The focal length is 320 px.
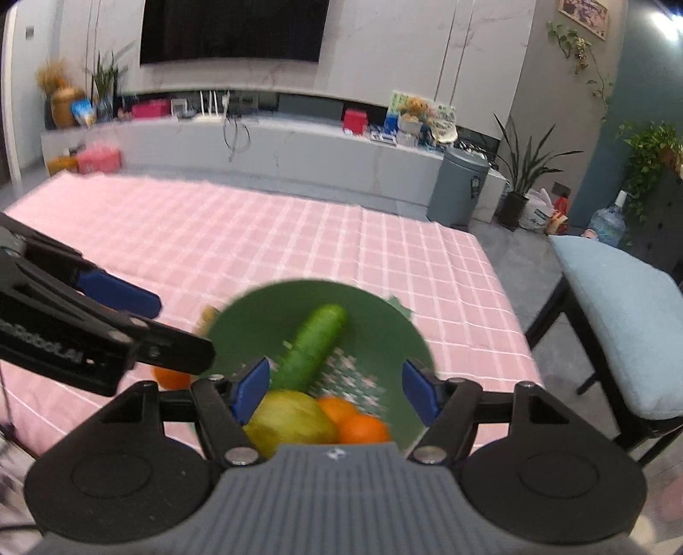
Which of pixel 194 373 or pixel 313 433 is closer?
pixel 194 373

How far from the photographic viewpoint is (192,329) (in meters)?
0.330

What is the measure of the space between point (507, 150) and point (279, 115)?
142.7 cm

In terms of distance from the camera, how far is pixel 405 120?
1577mm

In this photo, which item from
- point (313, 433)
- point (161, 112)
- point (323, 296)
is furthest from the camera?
point (161, 112)

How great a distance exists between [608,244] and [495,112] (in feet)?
3.681

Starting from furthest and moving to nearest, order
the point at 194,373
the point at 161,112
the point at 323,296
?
the point at 161,112, the point at 323,296, the point at 194,373

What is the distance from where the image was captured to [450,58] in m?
1.387

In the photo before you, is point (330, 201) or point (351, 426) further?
point (330, 201)

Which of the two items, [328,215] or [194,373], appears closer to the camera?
[194,373]

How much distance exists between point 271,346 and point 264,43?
1.773m

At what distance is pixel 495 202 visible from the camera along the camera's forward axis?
1.663 m

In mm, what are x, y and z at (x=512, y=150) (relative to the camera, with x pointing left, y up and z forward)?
(-1080, 850, 1648)

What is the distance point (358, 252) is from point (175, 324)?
0.296m

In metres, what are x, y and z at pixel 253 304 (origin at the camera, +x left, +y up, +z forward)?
(0.078, -0.016, 0.287)

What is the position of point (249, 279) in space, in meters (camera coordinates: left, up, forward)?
(0.118, 0.010, 0.413)

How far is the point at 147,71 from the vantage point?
1.477 meters

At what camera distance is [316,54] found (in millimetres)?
1386

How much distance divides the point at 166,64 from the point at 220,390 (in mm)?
2274

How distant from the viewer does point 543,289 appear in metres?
1.327

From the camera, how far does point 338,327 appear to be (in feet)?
0.958

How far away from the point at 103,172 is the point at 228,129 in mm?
919

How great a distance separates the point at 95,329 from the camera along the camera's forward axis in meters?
0.074
